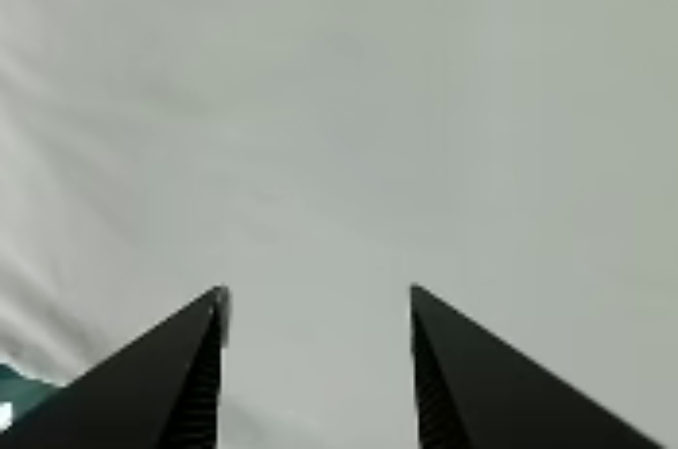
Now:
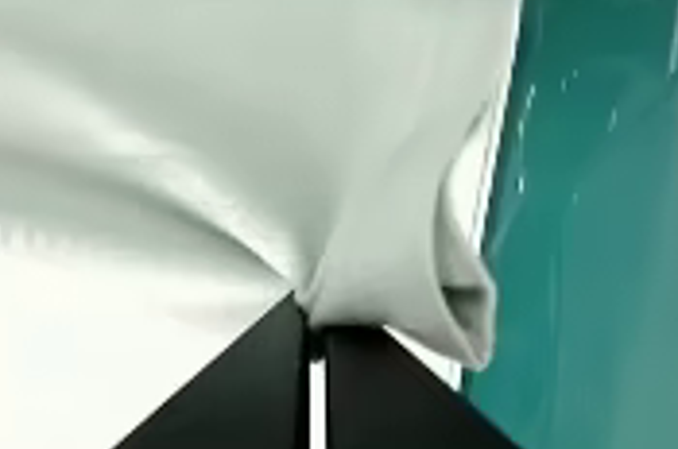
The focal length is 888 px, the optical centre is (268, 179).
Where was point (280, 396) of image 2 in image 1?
on the gripper
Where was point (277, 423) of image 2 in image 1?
on the gripper
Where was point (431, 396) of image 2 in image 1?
on the gripper
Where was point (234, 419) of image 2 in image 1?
on the gripper
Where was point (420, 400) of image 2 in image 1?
on the gripper
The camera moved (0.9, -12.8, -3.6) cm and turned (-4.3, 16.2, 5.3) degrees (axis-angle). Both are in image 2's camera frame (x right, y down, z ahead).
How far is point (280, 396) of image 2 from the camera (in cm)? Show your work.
In image 1: it moves with the camera, so can't triangulate
Depth ≈ 12.2 cm
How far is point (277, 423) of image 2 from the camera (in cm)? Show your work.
In image 1: it moves with the camera, so can't triangulate
Depth ≈ 11.3 cm
